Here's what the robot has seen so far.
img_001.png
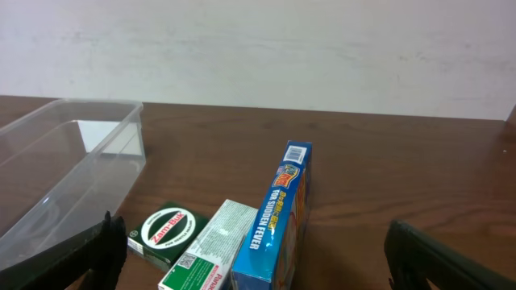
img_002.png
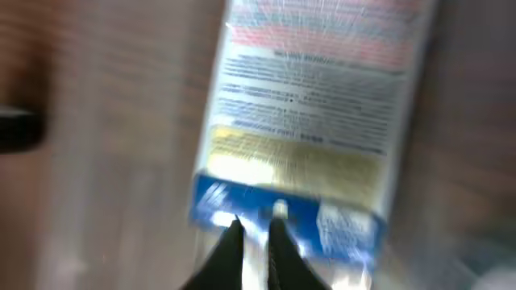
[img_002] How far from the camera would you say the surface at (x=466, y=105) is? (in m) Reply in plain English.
0.148 m, roughly.
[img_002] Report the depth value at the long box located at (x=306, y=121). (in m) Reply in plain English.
It's about 0.139 m away.
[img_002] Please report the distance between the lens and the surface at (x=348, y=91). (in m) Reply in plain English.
The surface at (x=348, y=91) sits about 0.137 m away.
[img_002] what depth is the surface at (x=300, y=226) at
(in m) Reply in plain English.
The camera is 0.140 m from the surface at (x=300, y=226).
